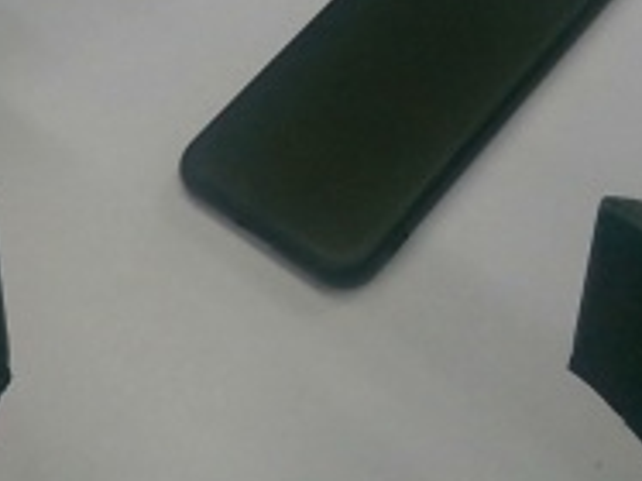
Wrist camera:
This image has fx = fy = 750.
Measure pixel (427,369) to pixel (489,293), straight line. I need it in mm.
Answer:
27 millimetres
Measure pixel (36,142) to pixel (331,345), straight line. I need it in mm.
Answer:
142 millimetres
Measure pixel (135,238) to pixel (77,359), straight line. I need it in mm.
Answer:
43 millimetres
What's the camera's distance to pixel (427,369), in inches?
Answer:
7.8 inches
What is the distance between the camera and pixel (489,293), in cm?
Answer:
20.6 centimetres
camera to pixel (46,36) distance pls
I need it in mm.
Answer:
301 millimetres
